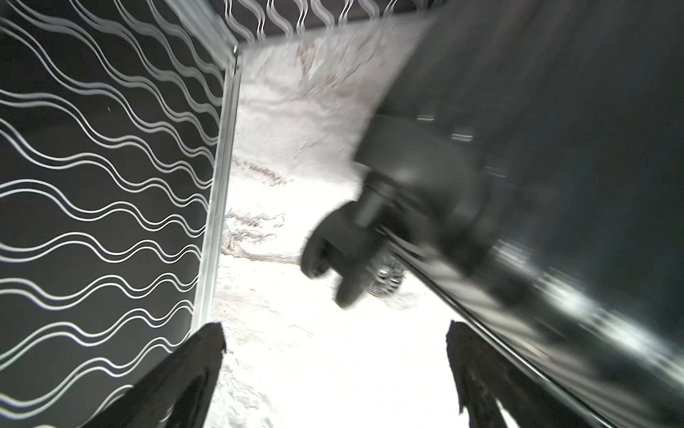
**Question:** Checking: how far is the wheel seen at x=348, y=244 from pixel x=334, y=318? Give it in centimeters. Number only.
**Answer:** 21.7

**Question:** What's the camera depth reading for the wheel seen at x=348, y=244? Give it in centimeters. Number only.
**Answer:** 13.4

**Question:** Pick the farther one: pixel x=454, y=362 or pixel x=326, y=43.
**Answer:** pixel x=326, y=43

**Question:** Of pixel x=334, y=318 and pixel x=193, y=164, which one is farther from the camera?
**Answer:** pixel x=193, y=164

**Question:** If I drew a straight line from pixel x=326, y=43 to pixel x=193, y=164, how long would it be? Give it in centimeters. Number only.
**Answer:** 30.0

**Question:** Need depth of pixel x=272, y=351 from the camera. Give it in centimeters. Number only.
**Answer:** 32.1

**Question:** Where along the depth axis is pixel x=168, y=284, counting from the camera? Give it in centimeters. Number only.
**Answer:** 35.2

